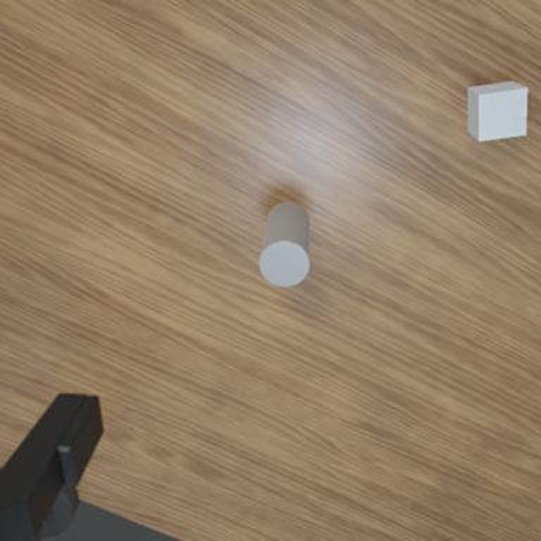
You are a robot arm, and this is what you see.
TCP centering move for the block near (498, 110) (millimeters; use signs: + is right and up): +115, +12
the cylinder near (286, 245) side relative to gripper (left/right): left
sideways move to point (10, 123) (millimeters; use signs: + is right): -228
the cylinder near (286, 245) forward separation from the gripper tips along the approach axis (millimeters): 255
